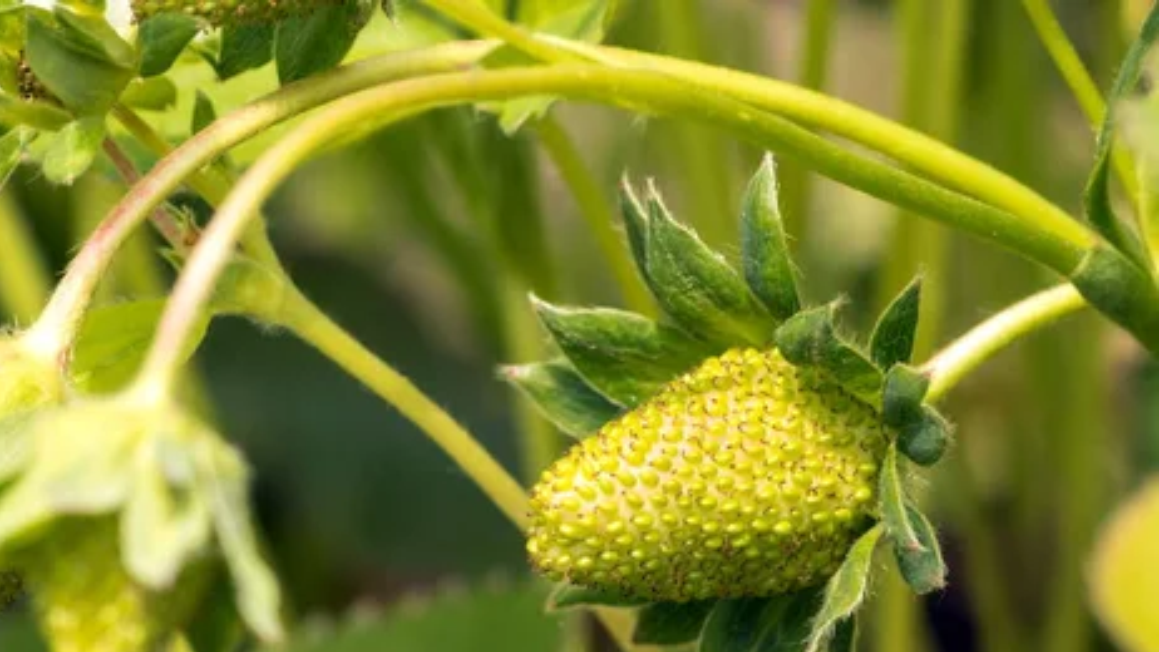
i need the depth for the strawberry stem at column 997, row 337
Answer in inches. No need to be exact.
6 in.

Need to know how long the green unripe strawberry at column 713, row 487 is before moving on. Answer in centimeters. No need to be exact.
2 cm or so.

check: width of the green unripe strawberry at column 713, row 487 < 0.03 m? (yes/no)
yes

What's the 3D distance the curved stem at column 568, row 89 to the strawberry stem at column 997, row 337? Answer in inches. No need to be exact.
My estimate is 1 in.

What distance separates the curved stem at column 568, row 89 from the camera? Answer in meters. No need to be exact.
Close to 0.15 m.

